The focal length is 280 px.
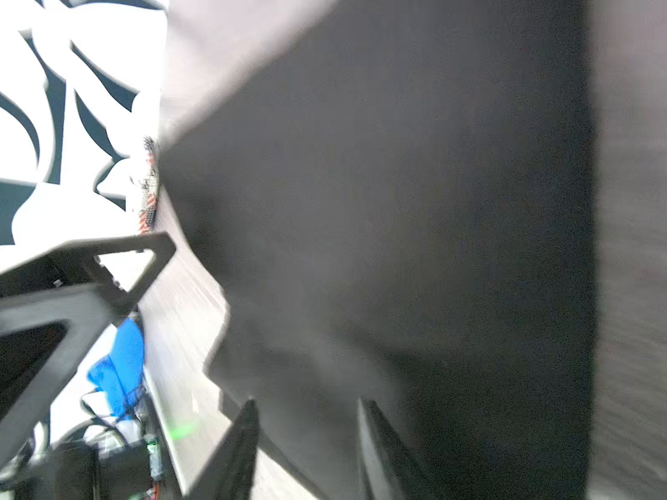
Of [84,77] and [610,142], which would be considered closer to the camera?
[610,142]

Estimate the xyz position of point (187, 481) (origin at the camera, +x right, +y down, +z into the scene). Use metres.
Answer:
(-0.177, 0.262, 0.322)

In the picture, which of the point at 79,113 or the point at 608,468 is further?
the point at 79,113

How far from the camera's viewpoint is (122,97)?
0.484 m

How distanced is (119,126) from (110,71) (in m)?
0.084

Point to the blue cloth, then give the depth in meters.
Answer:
(118,368), 0.490 meters

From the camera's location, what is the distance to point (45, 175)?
444mm

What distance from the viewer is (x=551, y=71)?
98mm

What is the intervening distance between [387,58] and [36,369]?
195 mm

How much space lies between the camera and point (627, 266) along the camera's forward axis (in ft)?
0.289

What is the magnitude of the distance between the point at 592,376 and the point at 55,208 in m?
0.695

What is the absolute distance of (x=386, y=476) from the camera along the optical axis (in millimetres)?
64

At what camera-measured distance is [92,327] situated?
0.351 ft

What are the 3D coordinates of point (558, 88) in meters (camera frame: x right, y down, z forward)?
(0.072, -0.048, 0.097)

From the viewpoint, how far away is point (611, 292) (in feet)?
0.295

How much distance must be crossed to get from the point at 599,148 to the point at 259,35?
23.9 cm

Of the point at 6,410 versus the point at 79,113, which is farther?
the point at 79,113

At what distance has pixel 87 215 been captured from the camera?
0.496 metres
